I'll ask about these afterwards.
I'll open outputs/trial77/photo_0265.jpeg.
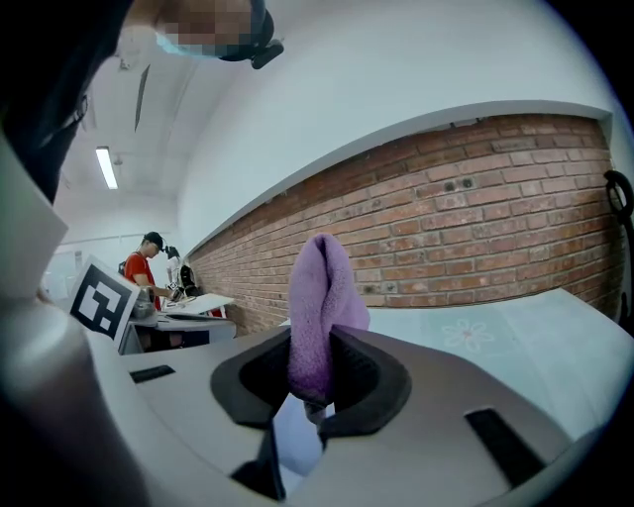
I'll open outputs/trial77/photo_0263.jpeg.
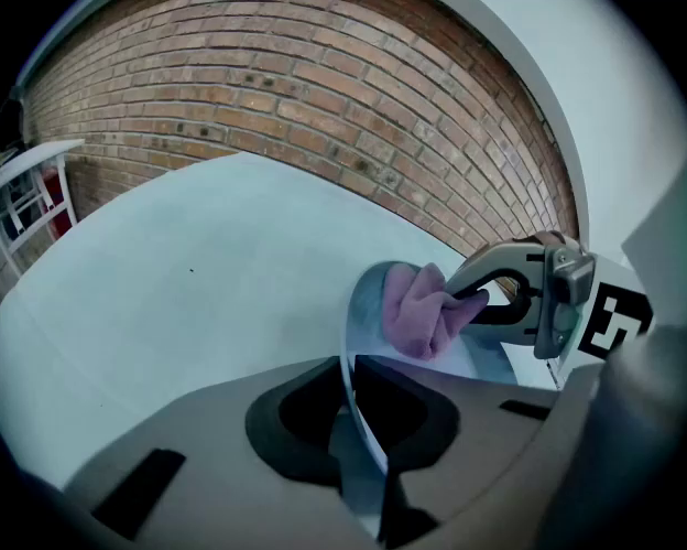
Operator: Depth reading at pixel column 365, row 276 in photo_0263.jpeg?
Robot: 5.9 inches
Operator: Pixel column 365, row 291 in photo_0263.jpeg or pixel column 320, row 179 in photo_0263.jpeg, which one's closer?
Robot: Pixel column 365, row 291 in photo_0263.jpeg
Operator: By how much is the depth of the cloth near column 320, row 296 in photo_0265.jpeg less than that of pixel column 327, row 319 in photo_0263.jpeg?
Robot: 1.7 inches
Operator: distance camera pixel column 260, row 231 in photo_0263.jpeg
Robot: 7.1 inches
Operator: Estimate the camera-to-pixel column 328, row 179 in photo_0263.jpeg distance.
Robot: 17.9 inches
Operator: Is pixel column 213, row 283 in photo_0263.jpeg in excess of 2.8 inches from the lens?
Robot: Yes
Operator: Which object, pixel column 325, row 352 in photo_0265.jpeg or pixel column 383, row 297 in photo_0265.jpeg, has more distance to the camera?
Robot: Pixel column 383, row 297 in photo_0265.jpeg
